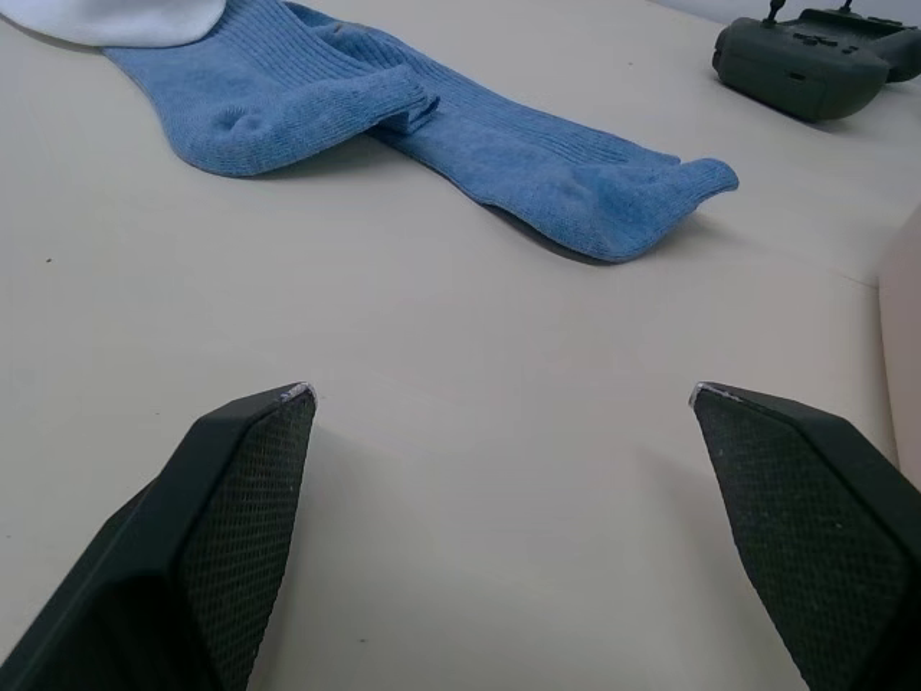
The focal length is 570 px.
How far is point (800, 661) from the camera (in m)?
0.071
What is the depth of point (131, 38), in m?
0.229
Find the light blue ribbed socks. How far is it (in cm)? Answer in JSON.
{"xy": [418, 123], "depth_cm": 21.2}
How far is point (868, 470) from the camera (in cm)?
6.5
